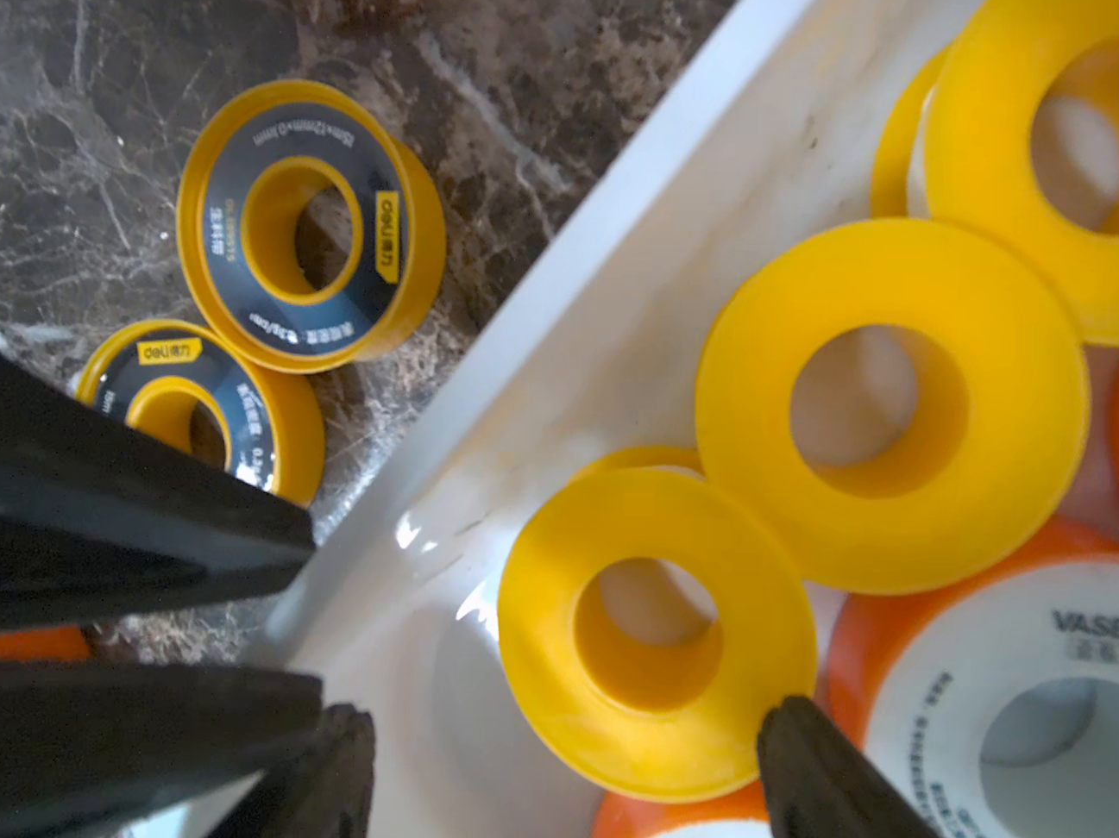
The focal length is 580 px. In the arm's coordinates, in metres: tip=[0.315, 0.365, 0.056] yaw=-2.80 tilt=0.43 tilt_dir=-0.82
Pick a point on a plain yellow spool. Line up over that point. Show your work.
Plain yellow spool: pixel (900, 523)
Going straight down, the gripper lands at: (581, 691)
Error right in the image: about 0.053 m
Error up in the image: about 0.032 m
Image right, in the arm's axes = (cos(yaw), sin(yaw)) = (cos(-2.80), sin(-2.80)) = (-0.942, -0.335)
Image up, in the arm's axes = (-sin(yaw), cos(yaw)) = (0.335, -0.942)
Move = error right * image right + error up * image up = 0.053 * (-0.942, -0.335) + 0.032 * (0.335, -0.942) = (-0.039, -0.048) m
Target = tip + move = (0.315, 0.365) + (-0.039, -0.048) = (0.276, 0.317) m
Length of the move = sqrt((-0.039)^2 + (-0.048)^2) = 0.062 m
Already lined up (within 0.02 m)? 0.062 >= 0.02, so no
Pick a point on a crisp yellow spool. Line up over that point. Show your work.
Crisp yellow spool: pixel (647, 714)
Going straight down, the gripper lands at: (581, 691)
Error right in the image: about 0.012 m
Error up in the image: about -0.002 m
Image right, in the arm's axes = (cos(yaw), sin(yaw)) = (cos(-2.80), sin(-2.80)) = (-0.942, -0.335)
Image up, in the arm's axes = (-sin(yaw), cos(yaw)) = (0.335, -0.942)
Move = error right * image right + error up * image up = 0.012 * (-0.942, -0.335) + (-0.002) * (0.335, -0.942) = (-0.012, -0.002) m
Target = tip + move = (0.315, 0.365) + (-0.012, -0.002) = (0.303, 0.363) m
Length of the move = sqrt((-0.012)^2 + (-0.002)^2) = 0.012 m
Already lined up (within 0.02 m)? 0.012 < 0.02, so yes
